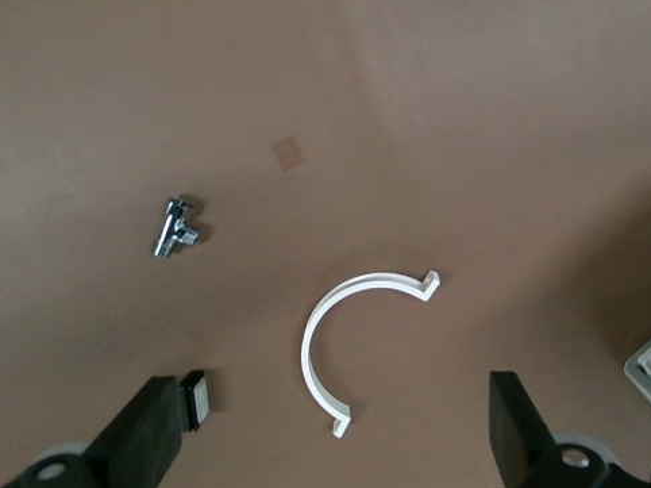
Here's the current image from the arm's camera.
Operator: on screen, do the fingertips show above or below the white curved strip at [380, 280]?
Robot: In the picture, the fingertips are below the white curved strip at [380, 280].
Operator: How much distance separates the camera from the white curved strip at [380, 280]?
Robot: About 0.526 m.
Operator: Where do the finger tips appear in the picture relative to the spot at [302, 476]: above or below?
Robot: The finger tips appear above the spot at [302, 476] in the picture.
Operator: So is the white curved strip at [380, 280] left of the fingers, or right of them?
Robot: For the white curved strip at [380, 280], it's right.
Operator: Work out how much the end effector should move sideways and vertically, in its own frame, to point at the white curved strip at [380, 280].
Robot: Go 0.020 m right and 0.064 m down.
